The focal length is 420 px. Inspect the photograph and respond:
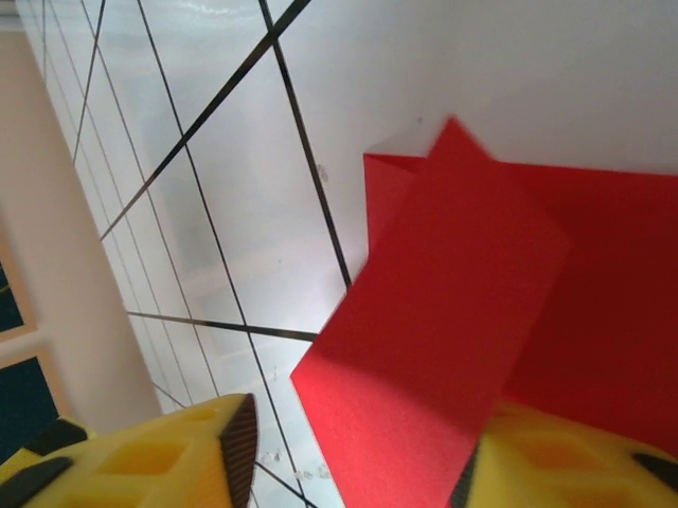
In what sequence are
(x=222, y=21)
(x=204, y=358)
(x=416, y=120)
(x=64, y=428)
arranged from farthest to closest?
(x=204, y=358) > (x=64, y=428) > (x=222, y=21) > (x=416, y=120)

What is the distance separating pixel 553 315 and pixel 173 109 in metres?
0.196

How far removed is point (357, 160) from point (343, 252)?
30 millimetres

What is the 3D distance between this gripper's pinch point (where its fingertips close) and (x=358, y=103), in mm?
75

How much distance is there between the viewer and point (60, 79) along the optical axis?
0.425m

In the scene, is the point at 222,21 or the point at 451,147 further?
the point at 222,21

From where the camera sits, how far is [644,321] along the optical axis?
6.9cm

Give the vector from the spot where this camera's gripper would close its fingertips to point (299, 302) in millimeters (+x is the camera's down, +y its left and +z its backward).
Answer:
(-17, 17, -70)

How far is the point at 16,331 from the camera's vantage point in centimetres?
52.1

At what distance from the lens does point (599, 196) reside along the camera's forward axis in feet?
0.226

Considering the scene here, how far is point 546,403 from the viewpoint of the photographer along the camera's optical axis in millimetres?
88

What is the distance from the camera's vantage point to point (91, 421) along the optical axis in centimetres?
55.2

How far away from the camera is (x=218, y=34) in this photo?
0.492 ft

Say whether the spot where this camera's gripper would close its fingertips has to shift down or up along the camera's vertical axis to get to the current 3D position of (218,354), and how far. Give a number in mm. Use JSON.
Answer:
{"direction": "down", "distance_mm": 28}

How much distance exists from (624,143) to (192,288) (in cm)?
25.4

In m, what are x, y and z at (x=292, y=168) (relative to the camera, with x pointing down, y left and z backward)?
(-0.030, 0.015, -0.139)

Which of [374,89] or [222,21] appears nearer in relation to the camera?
[374,89]

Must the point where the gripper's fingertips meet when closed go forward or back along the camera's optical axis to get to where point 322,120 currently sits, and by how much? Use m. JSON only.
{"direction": "forward", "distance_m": 0.026}

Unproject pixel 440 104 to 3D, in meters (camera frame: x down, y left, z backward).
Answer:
(-0.032, -0.021, -0.088)

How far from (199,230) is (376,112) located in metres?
0.153

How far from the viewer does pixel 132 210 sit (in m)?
0.345

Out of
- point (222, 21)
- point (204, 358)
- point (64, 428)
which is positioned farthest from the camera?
point (204, 358)

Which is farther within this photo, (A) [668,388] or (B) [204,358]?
(B) [204,358]

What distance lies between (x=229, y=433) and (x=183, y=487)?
0.018 metres

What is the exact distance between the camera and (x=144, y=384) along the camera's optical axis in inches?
23.02

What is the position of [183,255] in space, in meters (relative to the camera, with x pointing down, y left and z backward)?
(-0.002, 0.099, -0.266)

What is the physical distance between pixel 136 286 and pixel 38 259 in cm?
20.3
